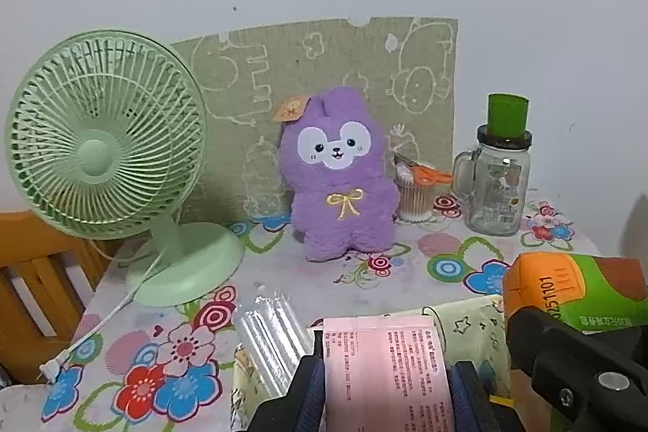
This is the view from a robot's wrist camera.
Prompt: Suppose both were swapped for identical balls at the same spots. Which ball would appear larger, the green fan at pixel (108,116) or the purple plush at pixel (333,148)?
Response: The green fan.

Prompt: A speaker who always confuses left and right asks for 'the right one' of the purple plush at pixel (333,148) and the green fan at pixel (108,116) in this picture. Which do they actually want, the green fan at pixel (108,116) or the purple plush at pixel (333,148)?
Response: The green fan.

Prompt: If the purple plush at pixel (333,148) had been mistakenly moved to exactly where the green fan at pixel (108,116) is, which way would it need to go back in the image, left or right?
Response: Right.

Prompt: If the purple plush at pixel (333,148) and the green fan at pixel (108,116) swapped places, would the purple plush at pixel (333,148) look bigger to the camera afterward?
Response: Yes.

